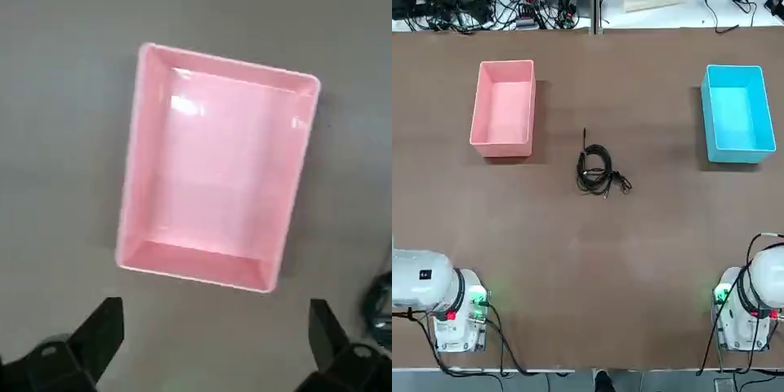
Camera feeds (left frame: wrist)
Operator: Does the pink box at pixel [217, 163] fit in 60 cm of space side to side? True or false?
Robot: true
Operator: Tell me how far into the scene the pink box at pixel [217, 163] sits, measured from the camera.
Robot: 53.1 cm
